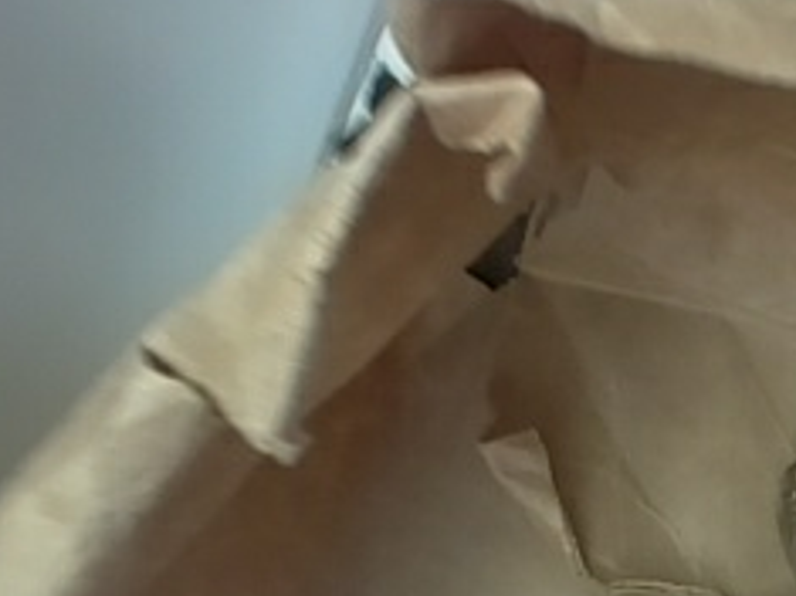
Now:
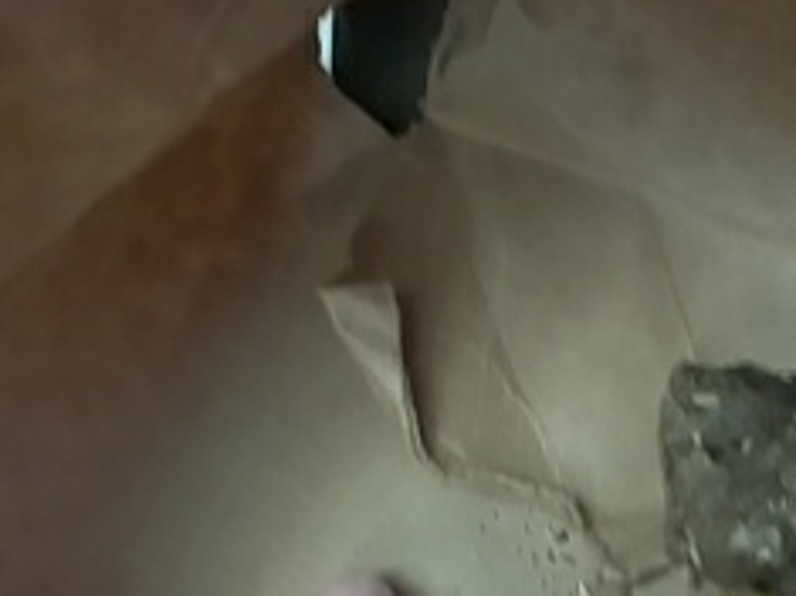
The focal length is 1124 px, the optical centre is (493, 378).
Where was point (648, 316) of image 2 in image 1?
[748, 420]
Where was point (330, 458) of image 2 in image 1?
[484, 584]
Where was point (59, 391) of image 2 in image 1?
[243, 563]
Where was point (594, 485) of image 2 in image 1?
[731, 576]
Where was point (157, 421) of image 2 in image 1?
[323, 574]
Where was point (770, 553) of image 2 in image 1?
out of view
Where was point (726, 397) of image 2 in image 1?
out of view
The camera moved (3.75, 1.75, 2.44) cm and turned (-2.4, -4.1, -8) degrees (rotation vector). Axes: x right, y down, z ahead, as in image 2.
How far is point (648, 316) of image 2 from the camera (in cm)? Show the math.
Same point in image 1: (748, 420)
Lens distortion: small
Corrected for the turn = (748, 420) rotated by (2.4, 4.1, 8) degrees = (828, 415)
Parallax in x = 828 − 648 = 180 px
Pixels from centre = 828 − 493 = 335 px
Depth = (focal length × move right − pixels from centre × move ahead) / parallax = (1124 × 3.75 − 335 × 2.44) / 180 = (4215 − 817.4) / 180 = 3397.6 / 180 = 18.9 cm
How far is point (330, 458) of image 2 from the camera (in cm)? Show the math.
Same point in image 1: (484, 584)
Lens distortion: small
Corrected for the turn = (484, 584) rotated by (2.4, 4.1, 8) degrees = (539, 538)
Parallax in x = 539 − 330 = 209 px
Pixels from centre = 539 − 493 = 46 px
Depth = (focal length × move right − pixels from centre × move ahead) / parallax = (1124 × 3.75 − 46 × 2.44) / 209 = (4215 − 112.24) / 209 = 4102.76 / 209 = 19.6 cm
